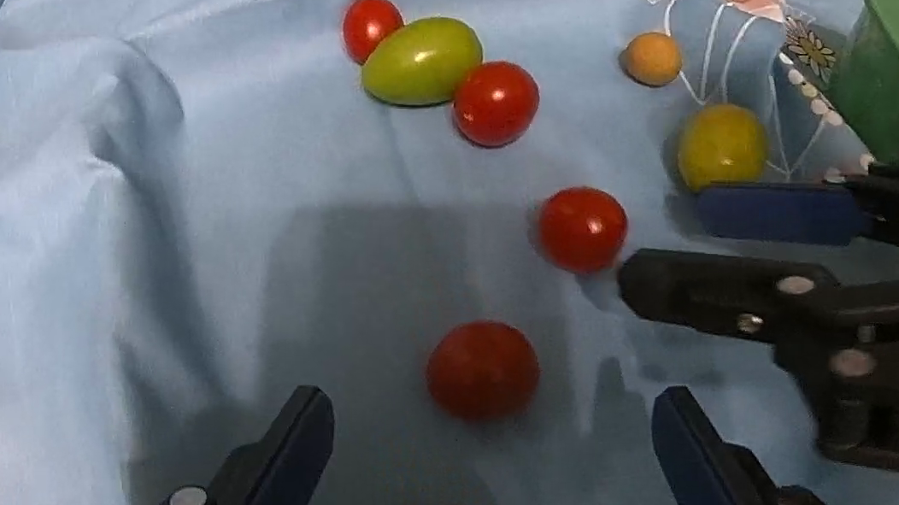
1. Measuring horizontal pixel position from the image's left edge, is the yellow-green fruit located at <724, 145> farther from that edge than the dark red tomato located at <496, 99>? Format: JSON
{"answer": "yes"}
2. Which direction word would guide someone correctly about where the dark red tomato located at <496, 99> is relative to the yellow-green fruit located at <724, 145>, right or left? Format: JSON
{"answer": "left"}
